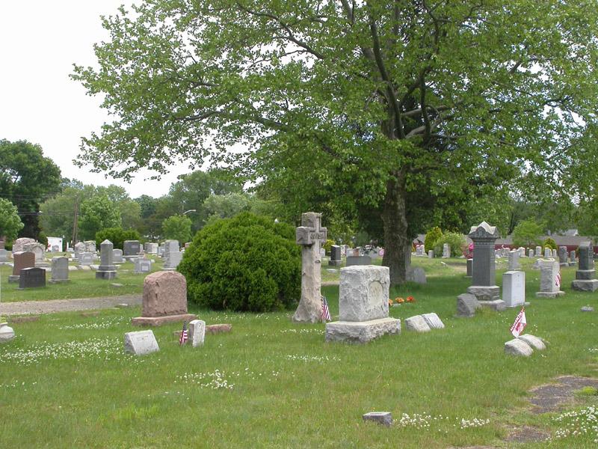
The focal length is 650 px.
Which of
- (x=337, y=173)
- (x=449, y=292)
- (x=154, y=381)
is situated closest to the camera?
(x=154, y=381)

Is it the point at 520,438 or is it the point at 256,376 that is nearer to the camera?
the point at 520,438

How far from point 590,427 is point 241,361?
4.79 meters

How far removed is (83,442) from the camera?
18.8 ft

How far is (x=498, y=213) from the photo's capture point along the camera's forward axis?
72.2 feet

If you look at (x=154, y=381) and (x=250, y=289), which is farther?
(x=250, y=289)

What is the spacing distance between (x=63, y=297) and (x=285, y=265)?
370 inches

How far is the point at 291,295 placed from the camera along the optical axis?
17125mm

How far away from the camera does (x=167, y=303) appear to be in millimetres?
13633

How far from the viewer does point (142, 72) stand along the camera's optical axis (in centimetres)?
1992

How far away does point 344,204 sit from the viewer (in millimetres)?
20844

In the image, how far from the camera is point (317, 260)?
47.3 feet

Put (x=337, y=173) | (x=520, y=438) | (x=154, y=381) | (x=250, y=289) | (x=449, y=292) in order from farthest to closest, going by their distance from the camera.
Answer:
(x=449, y=292) > (x=337, y=173) > (x=250, y=289) > (x=154, y=381) > (x=520, y=438)

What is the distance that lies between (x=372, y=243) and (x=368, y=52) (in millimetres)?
13928

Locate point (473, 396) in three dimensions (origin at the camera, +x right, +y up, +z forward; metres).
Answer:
(1.99, -1.96, 7.39)

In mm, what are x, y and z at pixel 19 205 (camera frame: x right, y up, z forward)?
(-33864, 2306, 78438)

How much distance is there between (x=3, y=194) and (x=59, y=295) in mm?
61637

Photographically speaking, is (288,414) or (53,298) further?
(53,298)

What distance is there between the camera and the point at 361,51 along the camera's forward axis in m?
22.8

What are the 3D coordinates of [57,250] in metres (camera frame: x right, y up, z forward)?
(-26.01, -2.77, 69.75)

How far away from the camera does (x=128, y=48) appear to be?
20734mm

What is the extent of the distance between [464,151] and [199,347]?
12626mm

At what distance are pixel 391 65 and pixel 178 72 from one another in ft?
22.4
